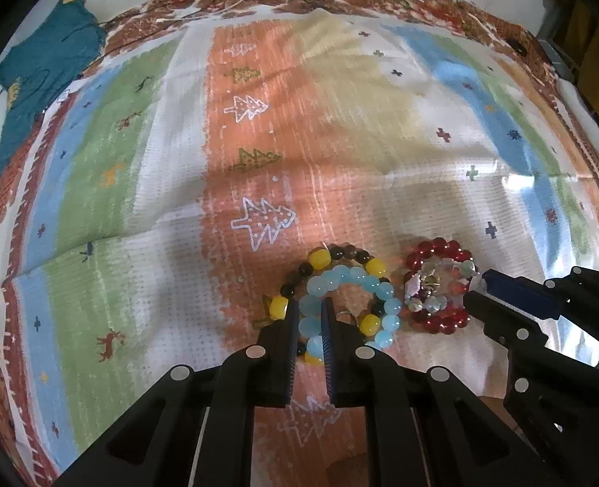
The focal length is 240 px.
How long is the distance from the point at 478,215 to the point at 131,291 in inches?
11.05

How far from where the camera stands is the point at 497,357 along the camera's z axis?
0.132 m

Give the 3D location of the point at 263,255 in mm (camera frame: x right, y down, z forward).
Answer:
(-23, 8, 157)

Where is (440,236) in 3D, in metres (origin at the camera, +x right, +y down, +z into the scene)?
(0.108, -0.005, 0.165)

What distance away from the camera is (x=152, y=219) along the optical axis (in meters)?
0.154

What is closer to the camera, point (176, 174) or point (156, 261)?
point (156, 261)

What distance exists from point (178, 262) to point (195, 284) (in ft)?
0.063

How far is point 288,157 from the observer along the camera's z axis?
0.609ft

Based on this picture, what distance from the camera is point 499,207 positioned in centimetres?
17.1

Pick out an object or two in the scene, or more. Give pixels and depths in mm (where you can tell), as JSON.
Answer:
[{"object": "striped patterned cloth", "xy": [265, 144], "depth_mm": 191}, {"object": "red bead bracelet", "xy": [440, 247]}, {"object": "light blue bead bracelet", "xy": [346, 278]}, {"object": "teal garment", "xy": [39, 72]}, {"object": "pale shell-bead bracelet", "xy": [434, 280]}, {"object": "yellow-and-dark bead bracelet", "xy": [320, 258]}]

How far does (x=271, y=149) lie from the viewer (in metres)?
0.190

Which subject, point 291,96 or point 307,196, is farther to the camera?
point 291,96

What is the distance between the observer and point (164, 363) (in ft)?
0.415

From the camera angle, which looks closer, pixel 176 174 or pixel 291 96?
pixel 176 174

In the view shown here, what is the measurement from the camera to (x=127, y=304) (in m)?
0.137

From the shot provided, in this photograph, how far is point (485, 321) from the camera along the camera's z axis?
9.8 centimetres

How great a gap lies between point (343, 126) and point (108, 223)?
221mm

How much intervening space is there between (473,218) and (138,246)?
26.2 centimetres
